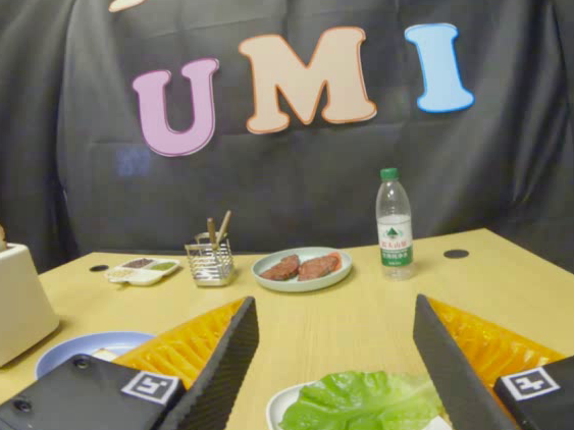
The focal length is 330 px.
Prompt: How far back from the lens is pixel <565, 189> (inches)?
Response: 30.0 in

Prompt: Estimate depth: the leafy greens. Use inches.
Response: 10.0 in

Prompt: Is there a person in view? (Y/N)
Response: N

